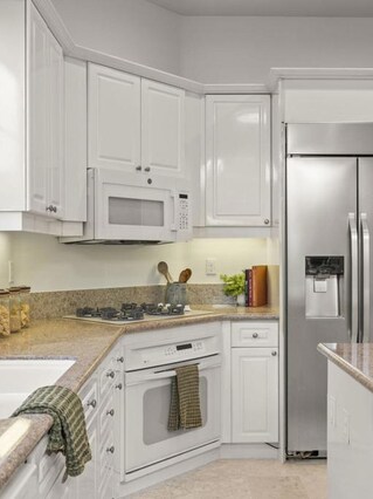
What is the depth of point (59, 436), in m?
1.426
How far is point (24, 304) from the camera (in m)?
2.982
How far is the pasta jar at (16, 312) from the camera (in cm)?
281.6
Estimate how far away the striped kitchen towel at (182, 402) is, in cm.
318.9
